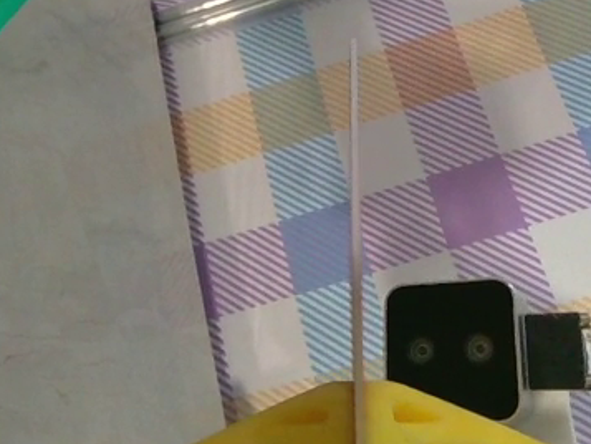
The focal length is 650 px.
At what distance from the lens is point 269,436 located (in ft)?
0.251

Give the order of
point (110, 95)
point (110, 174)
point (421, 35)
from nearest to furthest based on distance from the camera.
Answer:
point (110, 174) → point (110, 95) → point (421, 35)

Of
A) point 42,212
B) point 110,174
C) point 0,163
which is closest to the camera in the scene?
point 0,163

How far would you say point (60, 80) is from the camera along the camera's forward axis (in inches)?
19.17

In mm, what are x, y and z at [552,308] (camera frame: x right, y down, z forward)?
(265, 90, 657)

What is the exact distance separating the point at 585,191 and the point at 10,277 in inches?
22.25

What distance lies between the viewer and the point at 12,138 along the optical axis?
405 mm

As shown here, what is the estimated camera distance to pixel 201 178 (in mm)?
797

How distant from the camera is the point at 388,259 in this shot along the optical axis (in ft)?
2.348

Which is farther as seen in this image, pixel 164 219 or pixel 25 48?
pixel 164 219

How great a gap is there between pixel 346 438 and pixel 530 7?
2.575ft

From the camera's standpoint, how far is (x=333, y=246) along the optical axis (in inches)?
28.95

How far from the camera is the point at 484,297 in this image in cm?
19.7

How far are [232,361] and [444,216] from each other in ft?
0.920

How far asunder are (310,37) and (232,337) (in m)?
0.379

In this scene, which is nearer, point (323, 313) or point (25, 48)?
point (25, 48)

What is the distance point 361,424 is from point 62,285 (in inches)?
14.64

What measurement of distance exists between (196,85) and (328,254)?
28.5cm

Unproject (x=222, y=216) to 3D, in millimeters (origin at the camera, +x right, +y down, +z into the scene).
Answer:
(-84, -8, 776)

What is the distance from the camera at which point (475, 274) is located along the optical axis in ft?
2.254

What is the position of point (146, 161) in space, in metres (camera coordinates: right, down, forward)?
(-0.136, -0.056, 0.612)

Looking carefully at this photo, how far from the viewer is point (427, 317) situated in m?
0.203

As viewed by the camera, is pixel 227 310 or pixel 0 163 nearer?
pixel 0 163
